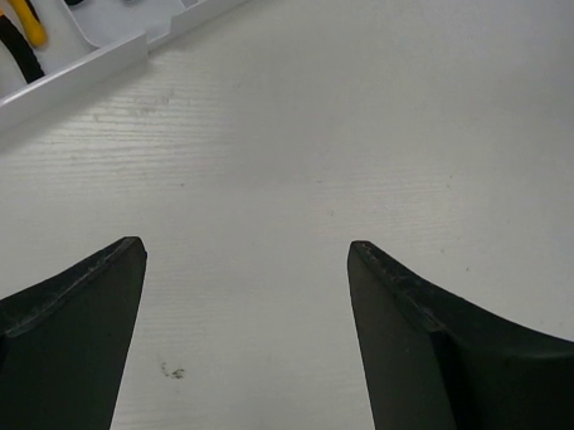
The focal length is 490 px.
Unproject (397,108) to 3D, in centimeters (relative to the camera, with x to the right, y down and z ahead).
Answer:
(8.7, -8.4, 38.9)

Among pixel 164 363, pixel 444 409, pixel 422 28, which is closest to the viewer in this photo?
pixel 444 409

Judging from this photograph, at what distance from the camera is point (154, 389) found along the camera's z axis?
330mm

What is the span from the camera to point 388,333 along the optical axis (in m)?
0.108

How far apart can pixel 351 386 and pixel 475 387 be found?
1.032 feet

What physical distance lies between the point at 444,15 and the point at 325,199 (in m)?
0.189

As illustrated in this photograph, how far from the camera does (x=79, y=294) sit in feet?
0.322

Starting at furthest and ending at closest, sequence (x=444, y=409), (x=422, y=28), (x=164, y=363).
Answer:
(x=422, y=28), (x=164, y=363), (x=444, y=409)

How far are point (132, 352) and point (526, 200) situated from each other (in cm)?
32.7

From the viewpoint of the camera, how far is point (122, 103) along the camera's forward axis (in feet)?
1.114

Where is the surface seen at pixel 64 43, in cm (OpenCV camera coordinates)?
(-15.4, -11.9, 32.8)

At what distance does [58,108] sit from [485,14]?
13.82 inches

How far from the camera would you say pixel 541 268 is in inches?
16.00

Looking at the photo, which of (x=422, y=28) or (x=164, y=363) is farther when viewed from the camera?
(x=422, y=28)

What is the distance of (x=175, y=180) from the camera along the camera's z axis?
13.55 inches

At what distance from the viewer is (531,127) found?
416 millimetres

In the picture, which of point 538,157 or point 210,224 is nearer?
point 210,224

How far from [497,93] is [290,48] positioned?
179 millimetres

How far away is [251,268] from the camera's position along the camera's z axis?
352 millimetres

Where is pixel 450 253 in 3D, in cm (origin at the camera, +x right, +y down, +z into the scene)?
(12.6, 2.9, 38.9)

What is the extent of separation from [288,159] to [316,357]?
0.476ft

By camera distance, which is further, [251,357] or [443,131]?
[443,131]

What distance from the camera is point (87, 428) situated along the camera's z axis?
0.104 meters
